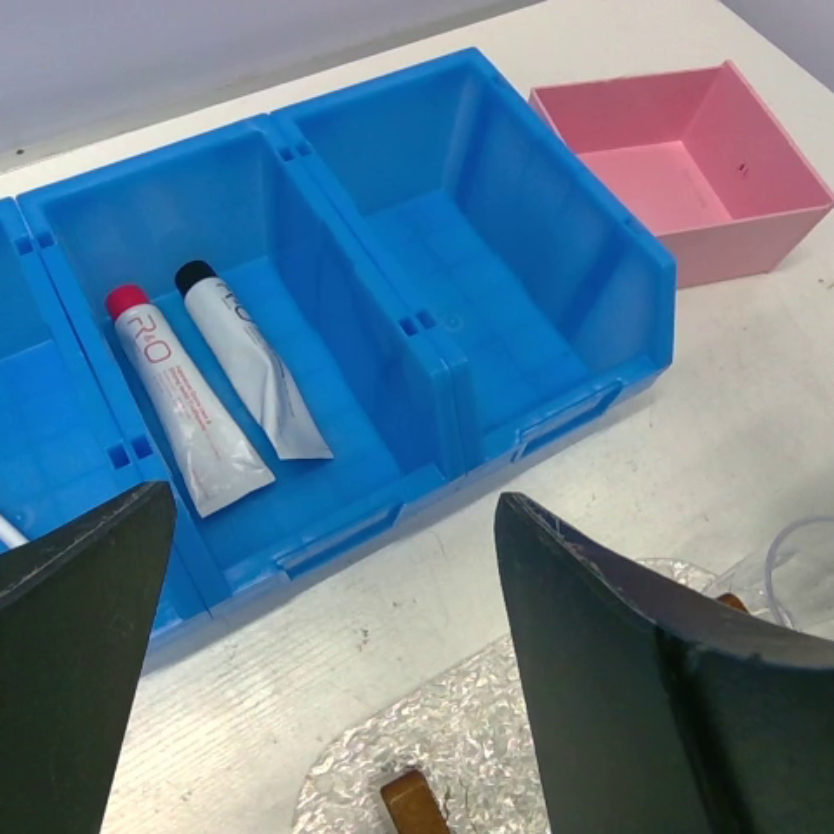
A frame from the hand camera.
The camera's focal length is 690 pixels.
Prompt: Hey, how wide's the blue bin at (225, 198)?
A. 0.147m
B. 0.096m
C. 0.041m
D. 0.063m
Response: A

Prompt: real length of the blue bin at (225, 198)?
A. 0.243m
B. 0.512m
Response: A

